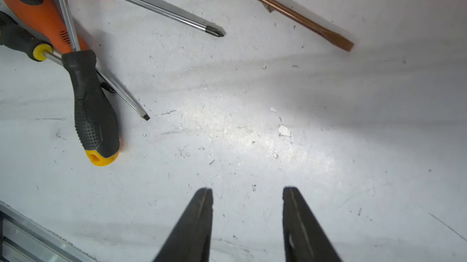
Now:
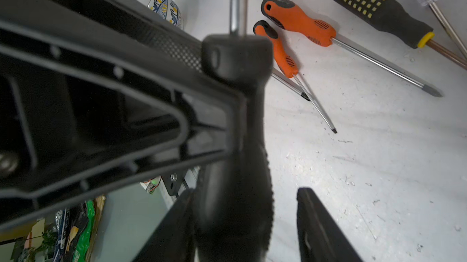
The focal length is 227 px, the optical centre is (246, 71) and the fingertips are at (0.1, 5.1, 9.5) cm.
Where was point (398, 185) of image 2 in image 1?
[226, 138]
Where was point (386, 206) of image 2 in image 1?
[221, 163]
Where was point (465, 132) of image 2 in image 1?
[264, 63]
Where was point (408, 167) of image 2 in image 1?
[229, 117]
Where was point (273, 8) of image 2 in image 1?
out of view
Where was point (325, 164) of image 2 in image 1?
[156, 145]
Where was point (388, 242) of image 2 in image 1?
[230, 195]
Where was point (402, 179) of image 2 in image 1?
[228, 131]
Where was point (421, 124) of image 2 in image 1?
[229, 67]
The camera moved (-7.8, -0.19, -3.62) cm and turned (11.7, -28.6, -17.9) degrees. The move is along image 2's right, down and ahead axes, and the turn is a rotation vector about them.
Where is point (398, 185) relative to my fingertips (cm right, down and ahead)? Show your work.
Same point in image 1: (226, 138)
Lens distortion: small
Without the rotation = (226, 138) rotated by (-11.7, 28.6, 17.9) degrees = (315, 207)
Disparity in x = 315 - 398 = -83 px
Pixels from centre = 315 - 246 = 69 px
Depth = (focal length * move right - pixels from centre * move ahead) / disparity = (227 * (-7.8) - 69 * (-3.62)) / (-83) = (-1770.6 - (-249.78)) / (-83) = -1520.82 / (-83) = 18.3 cm
Right of the camera: about 12.3 cm
Down from the camera: about 8.7 cm
Offset = (right, down, depth) - fingertips = (12.3, 8.7, 18.3) - (0.1, 5.1, 9.5) = (12.2, 3.6, 8.8) cm
Between the fingers? no
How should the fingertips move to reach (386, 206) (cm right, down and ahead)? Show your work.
Same point in image 1: (221, 163)
Lens distortion: small
Without the rotation = (221, 163) rotated by (-11.7, 28.6, 17.9) degrees = (300, 233)
Disparity in x = 300 - 386 = -86 px
Pixels from centre = 300 - 246 = 54 px
Depth = (focal length * move right - pixels from centre * move ahead) / disparity = (227 * (-7.8) - 54 * (-3.62)) / (-86) = (-1770.6 - (-195.48)) / (-86) = -1575.12 / (-86) = 18.3 cm
Right of the camera: about 11.3 cm
Down from the camera: about 10.2 cm
Offset = (right, down, depth) - fingertips = (11.3, 10.2, 18.3) - (0.1, 5.1, 9.5) = (11.2, 5.1, 8.8) cm
Between the fingers? no
